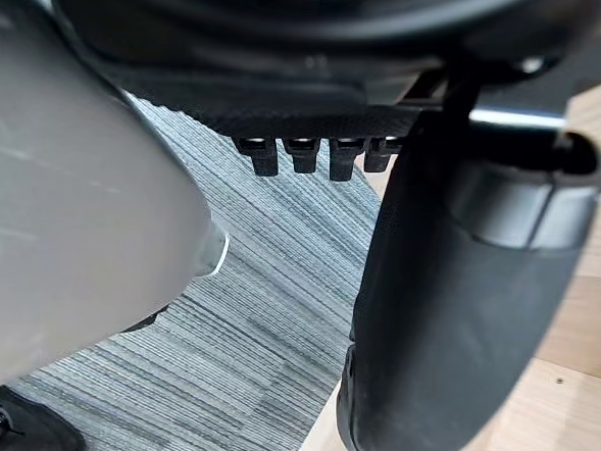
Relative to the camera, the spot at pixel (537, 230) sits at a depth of 4.1 cm.
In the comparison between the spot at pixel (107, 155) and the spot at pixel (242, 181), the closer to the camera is the spot at pixel (107, 155).
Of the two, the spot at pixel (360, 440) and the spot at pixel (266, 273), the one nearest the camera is the spot at pixel (360, 440).
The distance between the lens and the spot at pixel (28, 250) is 6.5 cm.
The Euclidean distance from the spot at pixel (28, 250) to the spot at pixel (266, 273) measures 45.7 cm.
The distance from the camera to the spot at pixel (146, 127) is 8.9 cm.
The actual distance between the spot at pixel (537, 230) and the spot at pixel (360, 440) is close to 6.0 cm.
